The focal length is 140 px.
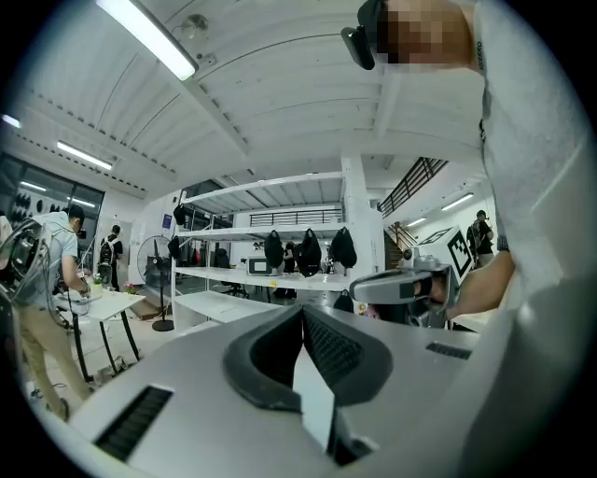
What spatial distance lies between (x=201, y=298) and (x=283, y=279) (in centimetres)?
124.0

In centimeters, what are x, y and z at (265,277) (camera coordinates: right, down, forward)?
(-27.9, 32.9, 112.9)

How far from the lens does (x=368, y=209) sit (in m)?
1.313

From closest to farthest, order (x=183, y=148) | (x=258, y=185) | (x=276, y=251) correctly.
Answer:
(x=276, y=251), (x=258, y=185), (x=183, y=148)

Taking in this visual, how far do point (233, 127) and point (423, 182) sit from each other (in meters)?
4.622

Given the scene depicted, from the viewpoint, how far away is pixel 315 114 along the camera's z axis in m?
1.354

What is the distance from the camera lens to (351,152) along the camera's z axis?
1.493 meters

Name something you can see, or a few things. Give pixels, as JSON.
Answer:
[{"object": "white shelving rack", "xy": [244, 236]}]

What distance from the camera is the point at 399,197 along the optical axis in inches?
175.13

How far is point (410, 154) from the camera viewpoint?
1.426 m

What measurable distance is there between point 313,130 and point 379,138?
0.859m

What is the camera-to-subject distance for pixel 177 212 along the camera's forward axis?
1.335 metres

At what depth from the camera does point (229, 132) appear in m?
1.436

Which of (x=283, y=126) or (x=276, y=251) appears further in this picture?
(x=283, y=126)

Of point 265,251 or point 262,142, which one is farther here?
point 262,142

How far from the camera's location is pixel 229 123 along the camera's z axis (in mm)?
1403

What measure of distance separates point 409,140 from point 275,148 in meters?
1.854

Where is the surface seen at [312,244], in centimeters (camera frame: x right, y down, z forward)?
(8.4, 3.7, 89.1)
